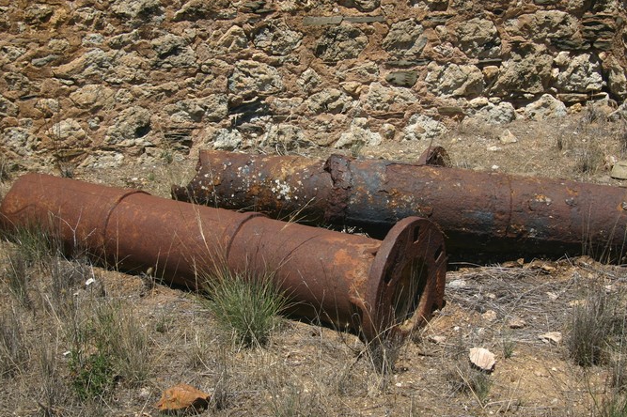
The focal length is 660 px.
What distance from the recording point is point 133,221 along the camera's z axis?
406 centimetres

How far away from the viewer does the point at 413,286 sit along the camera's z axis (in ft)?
11.4

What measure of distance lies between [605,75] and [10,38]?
532 cm

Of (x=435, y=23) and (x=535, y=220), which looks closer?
(x=535, y=220)

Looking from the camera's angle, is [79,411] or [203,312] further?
[203,312]

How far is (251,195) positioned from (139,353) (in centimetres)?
152

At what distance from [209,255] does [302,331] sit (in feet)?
2.26

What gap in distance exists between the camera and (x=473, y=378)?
2996mm

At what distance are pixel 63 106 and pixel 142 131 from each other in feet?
2.18

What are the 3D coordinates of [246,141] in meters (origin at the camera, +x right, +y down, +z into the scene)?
(-0.61, -0.62, 6.08)

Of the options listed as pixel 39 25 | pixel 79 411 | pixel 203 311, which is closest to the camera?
pixel 79 411

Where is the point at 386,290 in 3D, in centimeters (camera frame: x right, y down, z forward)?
(35, 40, 318)

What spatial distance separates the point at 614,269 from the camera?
156 inches

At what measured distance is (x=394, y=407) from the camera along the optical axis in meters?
2.93

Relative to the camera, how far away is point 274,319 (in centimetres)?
348

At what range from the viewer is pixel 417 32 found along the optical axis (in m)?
6.00

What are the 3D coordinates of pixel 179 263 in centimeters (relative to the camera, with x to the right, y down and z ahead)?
(-78, 32, 388)

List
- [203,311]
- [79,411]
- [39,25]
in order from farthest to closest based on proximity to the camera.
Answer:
[39,25], [203,311], [79,411]

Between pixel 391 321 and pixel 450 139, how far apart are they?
3.27 meters

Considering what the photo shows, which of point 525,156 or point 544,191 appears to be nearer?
point 544,191

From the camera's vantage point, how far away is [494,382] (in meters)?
3.04

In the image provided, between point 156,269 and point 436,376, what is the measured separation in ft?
5.84

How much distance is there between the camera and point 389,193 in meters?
4.04
